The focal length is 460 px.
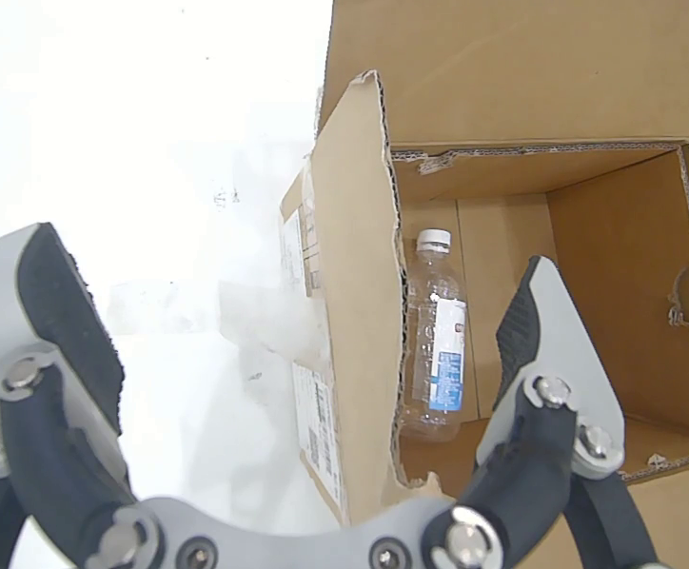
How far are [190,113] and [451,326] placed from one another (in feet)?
1.006

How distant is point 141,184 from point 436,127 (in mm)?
264

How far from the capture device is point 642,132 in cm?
34.0

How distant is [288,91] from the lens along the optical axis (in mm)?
432

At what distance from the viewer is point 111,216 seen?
38.3 centimetres

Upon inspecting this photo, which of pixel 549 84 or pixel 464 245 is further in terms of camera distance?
pixel 464 245

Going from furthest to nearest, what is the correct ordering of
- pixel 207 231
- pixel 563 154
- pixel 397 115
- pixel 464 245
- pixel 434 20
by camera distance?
1. pixel 464 245
2. pixel 207 231
3. pixel 563 154
4. pixel 397 115
5. pixel 434 20

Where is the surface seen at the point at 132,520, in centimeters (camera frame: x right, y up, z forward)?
(-3.0, -3.4, 6.4)

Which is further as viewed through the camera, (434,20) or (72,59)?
(72,59)

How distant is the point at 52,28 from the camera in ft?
1.211

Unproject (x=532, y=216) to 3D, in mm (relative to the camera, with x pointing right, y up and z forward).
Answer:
(201, 73, 500)

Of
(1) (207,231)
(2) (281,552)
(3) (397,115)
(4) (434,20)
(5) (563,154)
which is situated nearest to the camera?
(2) (281,552)

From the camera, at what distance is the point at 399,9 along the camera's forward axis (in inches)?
8.85

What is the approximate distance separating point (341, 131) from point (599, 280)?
352 mm

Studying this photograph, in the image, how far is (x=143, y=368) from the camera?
388mm

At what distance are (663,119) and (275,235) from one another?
1.052 ft

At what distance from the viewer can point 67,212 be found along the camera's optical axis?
0.372 metres

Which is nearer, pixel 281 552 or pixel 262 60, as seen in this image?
pixel 281 552

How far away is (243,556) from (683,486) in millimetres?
380

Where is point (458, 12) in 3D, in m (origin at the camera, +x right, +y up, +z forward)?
(0.062, 0.145, 0.235)

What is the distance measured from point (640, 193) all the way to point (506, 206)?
0.404ft

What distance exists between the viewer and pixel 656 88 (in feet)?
1.020

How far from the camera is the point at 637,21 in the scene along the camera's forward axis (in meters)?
0.268
